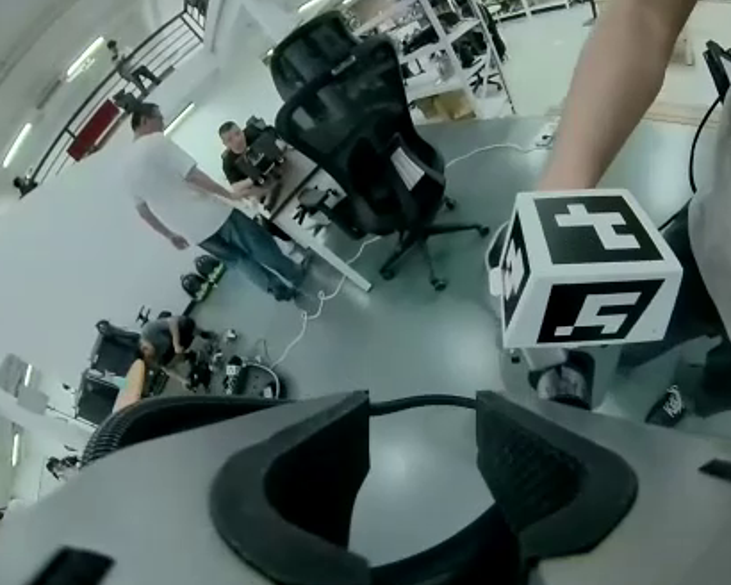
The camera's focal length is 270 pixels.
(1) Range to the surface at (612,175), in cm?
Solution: around 99.2 cm
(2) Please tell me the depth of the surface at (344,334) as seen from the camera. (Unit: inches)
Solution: around 65.8 in
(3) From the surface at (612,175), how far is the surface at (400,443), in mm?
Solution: around 1768 mm
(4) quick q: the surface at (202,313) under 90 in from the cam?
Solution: no
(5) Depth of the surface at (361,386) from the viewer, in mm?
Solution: around 1415 mm
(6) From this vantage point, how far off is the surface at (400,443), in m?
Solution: around 1.138 m
